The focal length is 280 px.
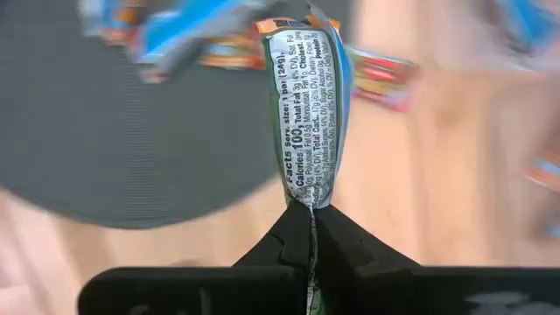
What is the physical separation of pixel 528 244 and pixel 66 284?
17.98 inches

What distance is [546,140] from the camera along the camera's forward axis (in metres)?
0.261

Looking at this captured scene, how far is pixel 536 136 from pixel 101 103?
390 mm

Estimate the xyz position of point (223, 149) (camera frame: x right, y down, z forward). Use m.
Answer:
(-0.051, -0.008, 0.249)

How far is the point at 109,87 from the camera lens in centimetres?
23.5

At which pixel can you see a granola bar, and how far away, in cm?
(311, 105), 9.6 cm

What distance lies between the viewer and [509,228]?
279 mm

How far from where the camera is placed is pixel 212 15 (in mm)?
215

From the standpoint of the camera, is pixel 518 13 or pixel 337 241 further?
pixel 518 13

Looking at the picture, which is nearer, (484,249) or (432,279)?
(432,279)

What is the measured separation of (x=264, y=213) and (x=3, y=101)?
239mm

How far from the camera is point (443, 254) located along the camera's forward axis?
0.282 metres

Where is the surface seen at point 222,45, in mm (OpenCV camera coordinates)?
(-48, -91, 229)

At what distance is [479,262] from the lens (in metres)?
0.286

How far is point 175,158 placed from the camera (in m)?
0.249

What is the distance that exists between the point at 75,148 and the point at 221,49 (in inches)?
6.03

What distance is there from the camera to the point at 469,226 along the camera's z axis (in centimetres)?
27.7

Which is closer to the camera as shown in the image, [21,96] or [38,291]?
[21,96]
